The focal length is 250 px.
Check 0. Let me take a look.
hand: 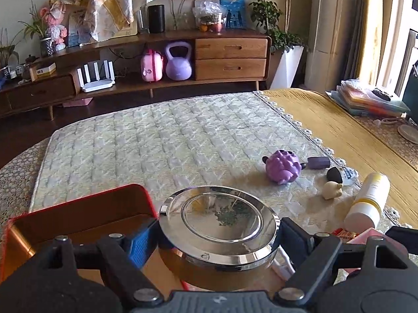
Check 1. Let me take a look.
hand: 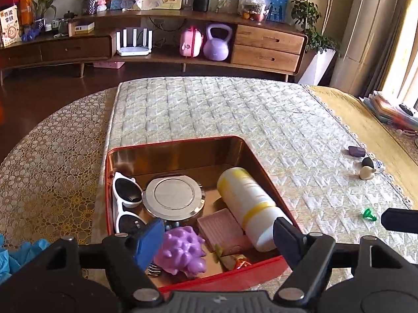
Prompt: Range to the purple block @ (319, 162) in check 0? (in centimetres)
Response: Its depth is about 38.4 centimetres.

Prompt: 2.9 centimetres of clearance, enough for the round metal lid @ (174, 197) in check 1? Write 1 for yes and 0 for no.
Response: 0

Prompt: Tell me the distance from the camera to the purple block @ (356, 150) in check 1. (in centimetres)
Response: Maybe 45.2 centimetres.

